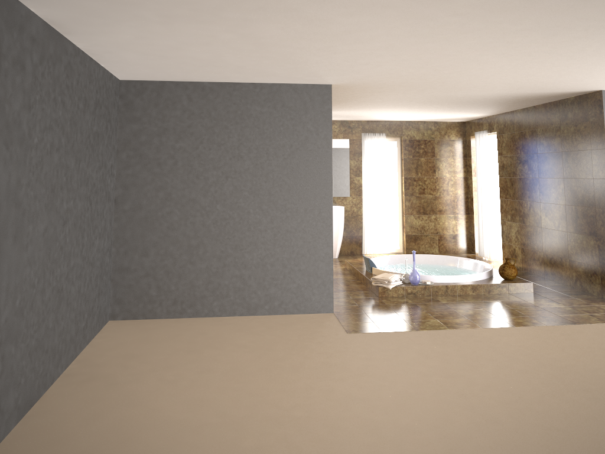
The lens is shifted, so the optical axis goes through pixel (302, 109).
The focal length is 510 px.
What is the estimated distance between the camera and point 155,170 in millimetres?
5464

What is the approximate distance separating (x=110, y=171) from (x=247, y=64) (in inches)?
72.4

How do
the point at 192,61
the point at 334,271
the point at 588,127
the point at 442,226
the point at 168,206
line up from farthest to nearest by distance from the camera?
the point at 442,226, the point at 334,271, the point at 588,127, the point at 168,206, the point at 192,61

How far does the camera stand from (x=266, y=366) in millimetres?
3973

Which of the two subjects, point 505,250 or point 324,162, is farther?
point 505,250

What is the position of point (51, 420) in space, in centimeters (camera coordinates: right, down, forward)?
(-153, 189, 312)

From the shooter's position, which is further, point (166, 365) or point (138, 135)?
point (138, 135)

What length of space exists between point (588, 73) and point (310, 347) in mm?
3821

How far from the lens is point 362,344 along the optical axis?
448 cm

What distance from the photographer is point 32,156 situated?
324 cm

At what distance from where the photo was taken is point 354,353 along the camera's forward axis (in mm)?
4276

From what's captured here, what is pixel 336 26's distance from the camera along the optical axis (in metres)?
3.55

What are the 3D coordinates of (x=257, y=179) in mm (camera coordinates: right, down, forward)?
(-488, 764, 5583)

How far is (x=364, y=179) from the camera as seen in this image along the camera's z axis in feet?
31.3

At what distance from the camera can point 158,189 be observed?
5442 millimetres

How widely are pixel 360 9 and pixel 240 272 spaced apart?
11.2 feet

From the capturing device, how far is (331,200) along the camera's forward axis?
18.5 ft

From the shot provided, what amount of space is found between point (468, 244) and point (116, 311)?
266 inches

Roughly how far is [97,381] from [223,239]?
77.4 inches

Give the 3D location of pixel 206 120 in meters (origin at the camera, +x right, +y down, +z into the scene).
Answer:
(-1.05, 0.12, 5.60)

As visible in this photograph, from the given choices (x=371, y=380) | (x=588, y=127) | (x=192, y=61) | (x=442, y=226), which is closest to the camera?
(x=371, y=380)

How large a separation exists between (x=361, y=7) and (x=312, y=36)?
0.72 meters

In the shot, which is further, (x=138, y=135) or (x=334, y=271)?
(x=334, y=271)
